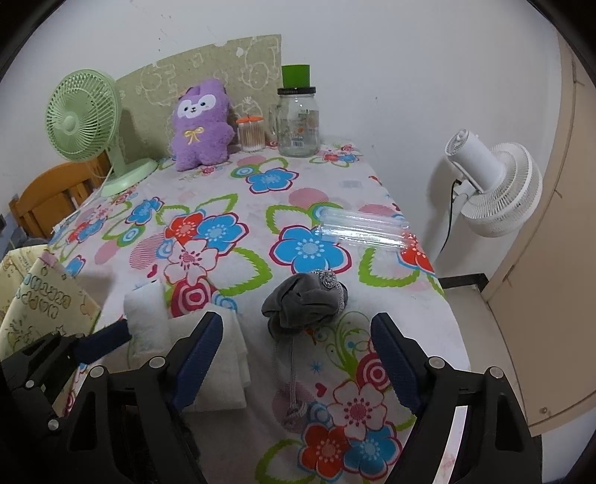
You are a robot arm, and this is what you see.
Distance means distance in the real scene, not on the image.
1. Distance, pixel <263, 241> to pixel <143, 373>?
I'd say 18.9cm.
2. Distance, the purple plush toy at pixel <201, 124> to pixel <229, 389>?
I'd say 45.5cm.
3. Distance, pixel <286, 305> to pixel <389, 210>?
I'd say 21.2cm.
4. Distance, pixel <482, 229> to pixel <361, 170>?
I'd say 36.4cm.
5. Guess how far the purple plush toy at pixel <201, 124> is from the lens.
About 37.8cm from the camera.
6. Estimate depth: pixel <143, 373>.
The depth is 6.3cm.
